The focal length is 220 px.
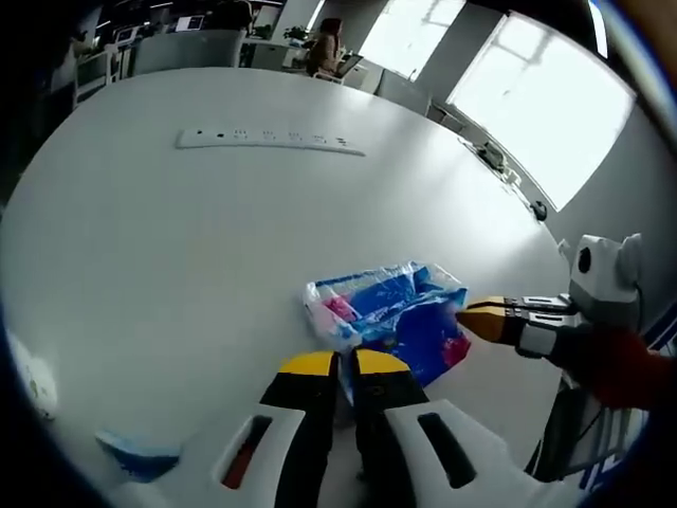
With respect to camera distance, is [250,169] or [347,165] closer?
[250,169]

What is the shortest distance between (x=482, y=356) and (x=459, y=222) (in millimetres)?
236

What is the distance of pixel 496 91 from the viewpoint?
59.34 inches

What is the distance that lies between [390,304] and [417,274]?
0.051 meters

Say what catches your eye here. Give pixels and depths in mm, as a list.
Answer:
- large white table (212, 233): 163 mm
- white power strip (270, 141): 275 mm
- crinkled blue plastic packet (394, 318): 152 mm

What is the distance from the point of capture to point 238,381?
11.2 centimetres

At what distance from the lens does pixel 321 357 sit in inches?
3.73

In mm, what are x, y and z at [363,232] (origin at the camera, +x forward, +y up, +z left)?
(237, 21, -19)

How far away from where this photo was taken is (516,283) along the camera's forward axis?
34.1 cm

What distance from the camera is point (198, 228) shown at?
16.0 cm

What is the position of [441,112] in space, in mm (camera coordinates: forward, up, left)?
(1735, 1364, -942)

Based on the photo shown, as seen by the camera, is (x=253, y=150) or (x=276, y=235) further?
(x=253, y=150)

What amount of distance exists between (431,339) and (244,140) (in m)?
0.320

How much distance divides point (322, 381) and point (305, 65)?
3.283 meters

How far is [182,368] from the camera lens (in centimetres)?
9.8

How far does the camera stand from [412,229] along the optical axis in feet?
0.916

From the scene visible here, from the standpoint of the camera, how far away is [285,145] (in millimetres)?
281

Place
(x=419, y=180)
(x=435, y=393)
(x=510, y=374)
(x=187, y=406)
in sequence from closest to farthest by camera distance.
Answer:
(x=187, y=406), (x=435, y=393), (x=510, y=374), (x=419, y=180)
